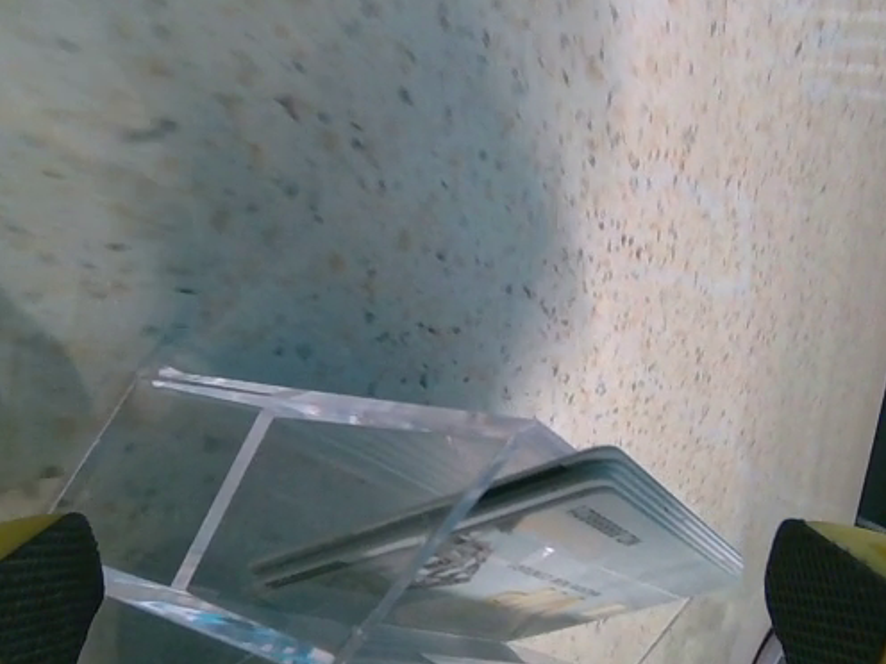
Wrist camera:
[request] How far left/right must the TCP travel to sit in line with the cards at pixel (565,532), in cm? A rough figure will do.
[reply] Right: 2 centimetres.
